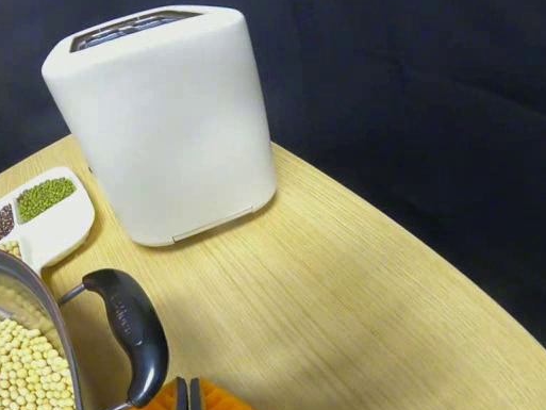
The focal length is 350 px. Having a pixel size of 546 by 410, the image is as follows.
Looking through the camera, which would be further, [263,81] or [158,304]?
[263,81]

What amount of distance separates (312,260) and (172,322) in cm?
10.1

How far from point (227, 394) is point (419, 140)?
59.0 cm

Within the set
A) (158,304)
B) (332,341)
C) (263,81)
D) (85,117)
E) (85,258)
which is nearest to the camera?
(85,117)

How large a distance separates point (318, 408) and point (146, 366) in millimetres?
100

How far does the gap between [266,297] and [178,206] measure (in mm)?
86

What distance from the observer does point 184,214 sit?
21.7 centimetres

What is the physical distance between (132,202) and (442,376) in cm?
22.1

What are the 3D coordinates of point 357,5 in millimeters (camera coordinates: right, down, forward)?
(172, -388, 488)

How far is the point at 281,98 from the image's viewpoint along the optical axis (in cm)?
69.7

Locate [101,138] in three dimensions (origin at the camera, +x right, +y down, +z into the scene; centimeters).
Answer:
(-9.1, -4.3, 16.5)

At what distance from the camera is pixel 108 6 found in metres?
0.435

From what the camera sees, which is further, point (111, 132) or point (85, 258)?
point (85, 258)

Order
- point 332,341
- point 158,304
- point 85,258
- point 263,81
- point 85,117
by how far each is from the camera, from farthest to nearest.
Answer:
point 263,81 → point 85,258 → point 158,304 → point 332,341 → point 85,117

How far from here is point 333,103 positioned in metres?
0.661

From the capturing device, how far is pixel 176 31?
0.486 feet

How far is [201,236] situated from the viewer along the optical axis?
0.249 meters

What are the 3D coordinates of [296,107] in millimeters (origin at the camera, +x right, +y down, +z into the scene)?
(60, -243, 727)

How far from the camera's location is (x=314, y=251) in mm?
229

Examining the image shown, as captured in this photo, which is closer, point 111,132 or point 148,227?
point 111,132

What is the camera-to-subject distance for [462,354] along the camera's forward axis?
0.160 meters

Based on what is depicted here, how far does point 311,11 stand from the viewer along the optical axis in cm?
54.4

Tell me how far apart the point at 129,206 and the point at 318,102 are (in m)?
0.570
